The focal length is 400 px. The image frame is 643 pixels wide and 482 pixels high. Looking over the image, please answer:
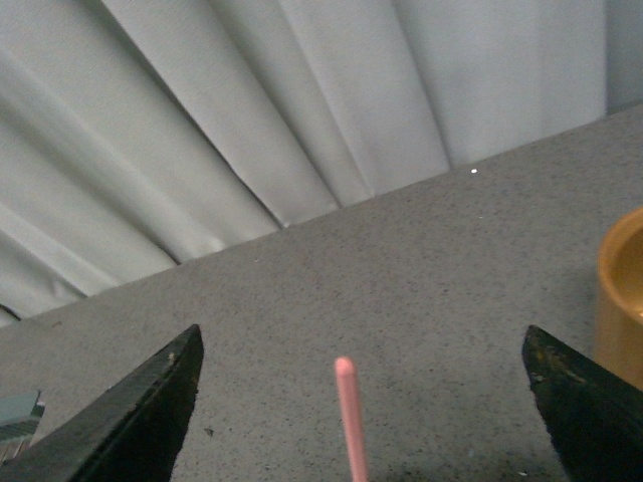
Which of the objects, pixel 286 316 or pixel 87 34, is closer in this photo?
pixel 87 34

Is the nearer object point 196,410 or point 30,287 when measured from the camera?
point 196,410

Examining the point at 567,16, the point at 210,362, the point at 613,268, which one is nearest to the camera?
the point at 613,268

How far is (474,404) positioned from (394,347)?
0.274 feet

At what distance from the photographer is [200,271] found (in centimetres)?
56.7

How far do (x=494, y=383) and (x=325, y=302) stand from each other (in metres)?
0.187

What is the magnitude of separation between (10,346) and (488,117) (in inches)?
32.40

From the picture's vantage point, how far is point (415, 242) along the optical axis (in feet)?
1.404

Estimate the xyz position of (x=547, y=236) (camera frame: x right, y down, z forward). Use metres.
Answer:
(0.206, -0.009, 0.362)

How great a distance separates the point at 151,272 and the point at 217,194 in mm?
215

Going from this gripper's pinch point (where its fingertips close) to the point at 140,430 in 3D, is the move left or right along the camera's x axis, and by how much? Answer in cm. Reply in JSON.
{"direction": "left", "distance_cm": 4.0}

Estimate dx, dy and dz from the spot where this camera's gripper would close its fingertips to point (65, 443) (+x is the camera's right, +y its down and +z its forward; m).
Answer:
(-0.047, 0.008, -0.039)

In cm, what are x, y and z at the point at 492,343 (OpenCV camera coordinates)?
(14.1, 8.1, 32.7)

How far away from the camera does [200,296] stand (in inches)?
21.09

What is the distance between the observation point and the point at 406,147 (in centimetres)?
43.9

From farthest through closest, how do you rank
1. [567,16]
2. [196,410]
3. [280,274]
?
[280,274]
[196,410]
[567,16]

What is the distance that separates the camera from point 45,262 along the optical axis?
2.027 ft

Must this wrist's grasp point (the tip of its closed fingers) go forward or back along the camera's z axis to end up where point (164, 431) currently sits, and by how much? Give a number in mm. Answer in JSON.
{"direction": "back", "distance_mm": 21}

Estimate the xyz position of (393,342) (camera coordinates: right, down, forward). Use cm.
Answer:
(6.6, 9.0, 37.0)

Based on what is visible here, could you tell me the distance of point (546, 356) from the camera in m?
0.090

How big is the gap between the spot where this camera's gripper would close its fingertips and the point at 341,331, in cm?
30.9

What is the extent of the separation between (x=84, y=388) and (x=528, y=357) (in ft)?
1.942

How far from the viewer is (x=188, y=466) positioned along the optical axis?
389 millimetres

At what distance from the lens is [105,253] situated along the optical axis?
22.71 inches

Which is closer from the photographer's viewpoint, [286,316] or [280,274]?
[286,316]

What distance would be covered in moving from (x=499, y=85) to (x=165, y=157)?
36.1cm

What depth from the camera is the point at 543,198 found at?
0.388 m
